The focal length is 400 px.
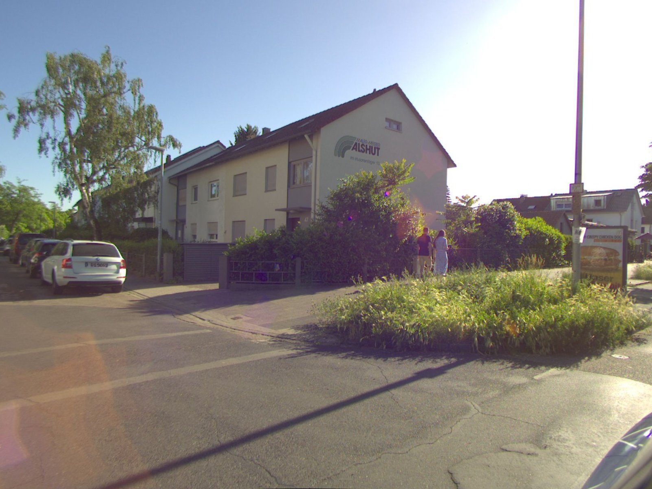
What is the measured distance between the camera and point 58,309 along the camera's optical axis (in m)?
8.31

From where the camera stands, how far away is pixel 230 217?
24975 millimetres

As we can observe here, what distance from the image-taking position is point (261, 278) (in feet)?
40.5

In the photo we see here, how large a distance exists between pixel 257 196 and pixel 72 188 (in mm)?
12382

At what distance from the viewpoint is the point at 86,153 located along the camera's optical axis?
67.2 ft

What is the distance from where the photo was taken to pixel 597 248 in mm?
12726

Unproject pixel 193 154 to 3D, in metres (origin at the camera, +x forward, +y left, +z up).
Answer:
(33.23, 11.10, 7.25)

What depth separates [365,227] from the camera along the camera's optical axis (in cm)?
1310

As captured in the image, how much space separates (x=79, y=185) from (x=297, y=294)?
20.4m

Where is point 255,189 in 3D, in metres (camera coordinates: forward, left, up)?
(22.71, 4.01, 2.98)

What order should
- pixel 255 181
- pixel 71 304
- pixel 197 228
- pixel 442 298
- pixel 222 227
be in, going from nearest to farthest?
pixel 442 298 → pixel 71 304 → pixel 255 181 → pixel 222 227 → pixel 197 228

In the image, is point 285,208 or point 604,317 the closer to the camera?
point 604,317

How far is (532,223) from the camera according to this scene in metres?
21.6

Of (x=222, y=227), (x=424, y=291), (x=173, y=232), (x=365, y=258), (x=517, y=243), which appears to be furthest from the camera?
(x=173, y=232)

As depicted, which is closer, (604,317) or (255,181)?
(604,317)

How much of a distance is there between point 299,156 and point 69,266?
11.8 m

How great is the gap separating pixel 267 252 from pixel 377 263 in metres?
3.65

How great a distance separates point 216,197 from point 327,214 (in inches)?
581

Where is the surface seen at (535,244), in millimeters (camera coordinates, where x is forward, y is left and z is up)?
(21999, -11067, -3)

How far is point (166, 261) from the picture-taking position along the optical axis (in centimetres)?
1375

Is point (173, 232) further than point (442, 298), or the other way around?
point (173, 232)

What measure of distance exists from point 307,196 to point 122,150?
12240 mm

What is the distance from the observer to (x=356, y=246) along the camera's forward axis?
12.9m
